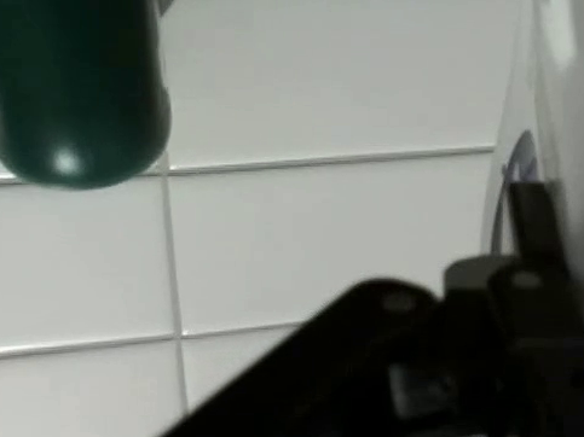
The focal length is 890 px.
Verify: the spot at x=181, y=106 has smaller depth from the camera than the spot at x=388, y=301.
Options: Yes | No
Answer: No
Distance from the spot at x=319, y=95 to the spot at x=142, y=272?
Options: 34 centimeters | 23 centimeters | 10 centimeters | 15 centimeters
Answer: 10 centimeters
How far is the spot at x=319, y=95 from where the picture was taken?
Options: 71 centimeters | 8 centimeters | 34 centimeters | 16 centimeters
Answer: 34 centimeters
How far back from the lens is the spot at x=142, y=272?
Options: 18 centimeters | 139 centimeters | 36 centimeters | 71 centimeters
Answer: 36 centimeters
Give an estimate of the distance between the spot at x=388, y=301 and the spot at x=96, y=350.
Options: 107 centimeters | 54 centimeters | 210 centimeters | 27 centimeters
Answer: 27 centimeters
